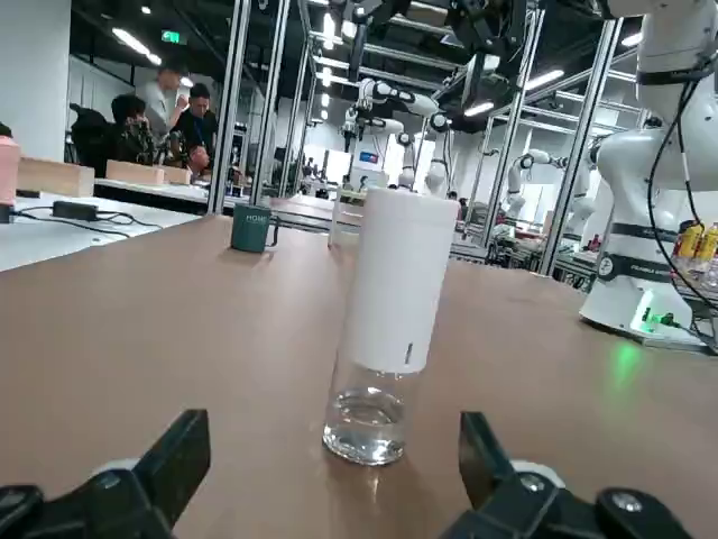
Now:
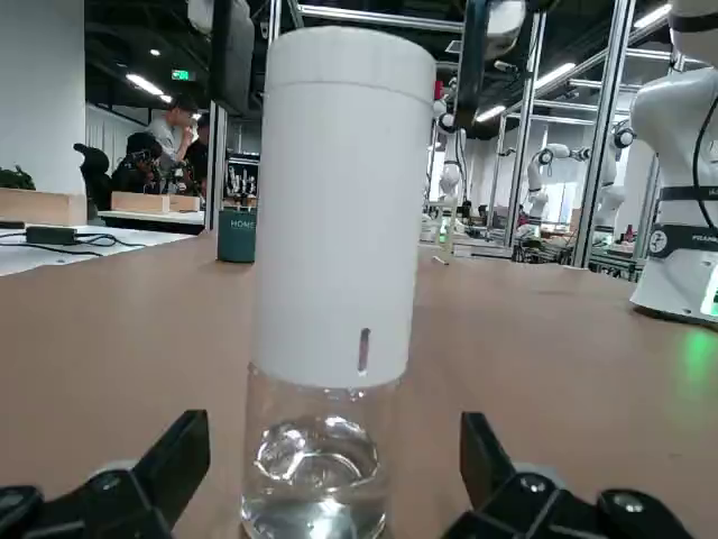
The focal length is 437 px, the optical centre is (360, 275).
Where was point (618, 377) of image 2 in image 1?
[554, 375]
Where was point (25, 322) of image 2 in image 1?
[109, 302]
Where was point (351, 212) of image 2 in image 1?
[407, 286]
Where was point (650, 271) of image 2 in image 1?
[596, 290]
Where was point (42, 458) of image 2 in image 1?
[185, 403]
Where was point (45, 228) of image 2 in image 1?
[70, 203]
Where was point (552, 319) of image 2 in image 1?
[513, 325]
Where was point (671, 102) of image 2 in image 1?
[626, 154]
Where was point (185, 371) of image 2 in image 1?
[246, 350]
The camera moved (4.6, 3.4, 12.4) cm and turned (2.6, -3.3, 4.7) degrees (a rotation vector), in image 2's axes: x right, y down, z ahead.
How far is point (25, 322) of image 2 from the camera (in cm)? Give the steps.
Same point in image 1: (109, 302)
Lens distortion: small
Without the rotation = (109, 302) rotated by (-2.6, 3.3, -4.7) degrees = (144, 340)
Shift in x = 144 − 25 = 119 px
Pixels from centre = 144 − 360 = -216 px
Depth = (focal length × move right − pixels from centre × move ahead) ÷ shift = (437 × 4.6 − (-216) × 12.4) ÷ 119 = (2010.2 − (-2678.4)) ÷ 119 = 4688.6 ÷ 119 = 39.4 cm
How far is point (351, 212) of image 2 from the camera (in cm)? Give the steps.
Same point in image 1: (407, 286)
Lens distortion: small
Without the rotation = (407, 286) rotated by (-2.6, 3.3, -4.7) degrees = (434, 301)
Shift in y = 301 − 212 = 89 px
Pixels from centre = 301 − 275 = 26 px
Depth = (focal length × move down − pixels from centre × move ahead) ÷ shift = (437 × 3.4 − 26 × 12.4) ÷ 89 = (1485.8 − 322.4) ÷ 89 = 1163.4 ÷ 89 = 13.1 cm
